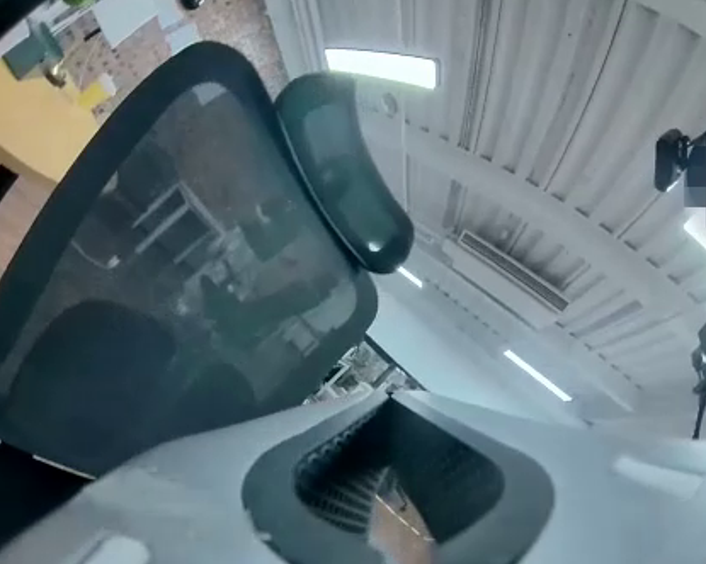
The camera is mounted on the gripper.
<question>Estimate, in the real 3D scene, the distance from the backrest seen at (x=155, y=277) to the spot at pixel (x=550, y=138). Measure in inches.</question>
<answer>~89.5 in.</answer>
<question>What's the depth to the spot at pixel (x=204, y=73) in inches?</question>
<answer>~7.8 in.</answer>
<question>What's the depth to the backrest seen at (x=155, y=277) in inches?</question>
<answer>~9.4 in.</answer>
<question>Does the spot at pixel (x=295, y=284) sit beyond the 30 in mark from the camera?</question>
<answer>Nope.</answer>
<question>What's the 3D distance the spot at pixel (x=404, y=177) to the spot at pixel (x=227, y=82) in inches?</question>
<answer>~120.0 in.</answer>
<question>Distance from camera to the spot at pixel (x=227, y=82): does it exceed 5 in?</question>
<answer>Yep.</answer>
<question>Is the spot at pixel (x=550, y=138) nearer to the point the photo was taken from than the spot at pixel (x=404, y=177)?</question>
<answer>Yep.</answer>
<question>Tell me how far into the scene the spot at pixel (x=609, y=372) sits, measured from the camera. Measure in inches.</question>
<answer>~89.4 in.</answer>
